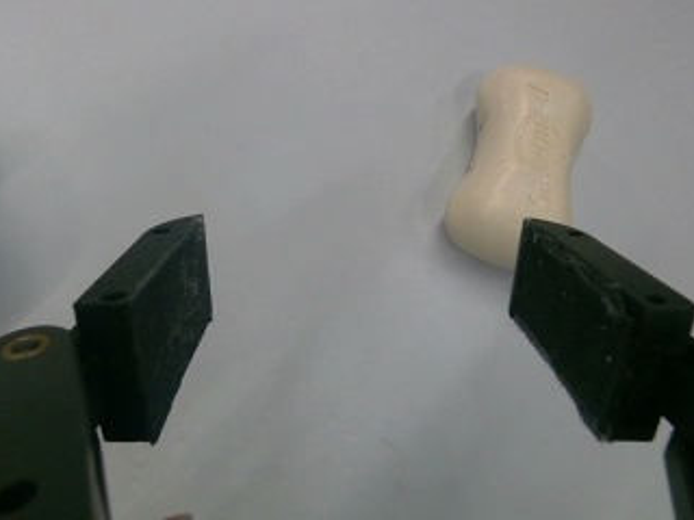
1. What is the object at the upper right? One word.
Soap
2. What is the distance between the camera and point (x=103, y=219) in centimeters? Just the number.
19.1
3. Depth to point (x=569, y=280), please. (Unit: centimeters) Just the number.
8.8
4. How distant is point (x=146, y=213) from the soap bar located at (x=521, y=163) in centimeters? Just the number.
15.3
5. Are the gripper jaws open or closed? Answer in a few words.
Open
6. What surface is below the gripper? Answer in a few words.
A plain, pale grey-white surface
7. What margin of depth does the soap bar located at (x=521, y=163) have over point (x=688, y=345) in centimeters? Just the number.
11.1
